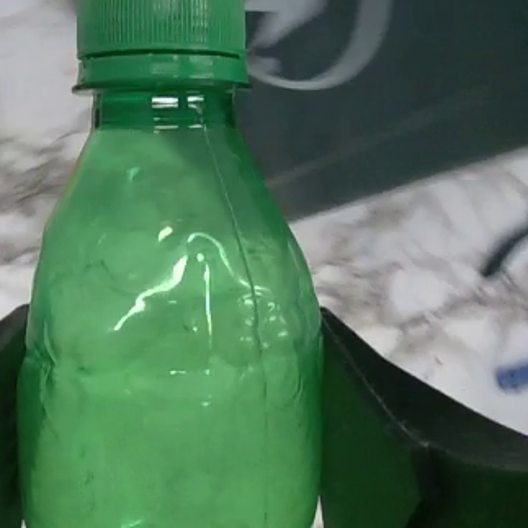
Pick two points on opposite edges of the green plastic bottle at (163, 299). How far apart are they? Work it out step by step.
Actual size ≈ 5.0 cm
Endpoints: (33, 299), (314, 299)
Apparent size = 314 − 33 = 281 px
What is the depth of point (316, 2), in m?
0.286
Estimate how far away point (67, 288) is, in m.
0.104
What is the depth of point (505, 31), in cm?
23.2
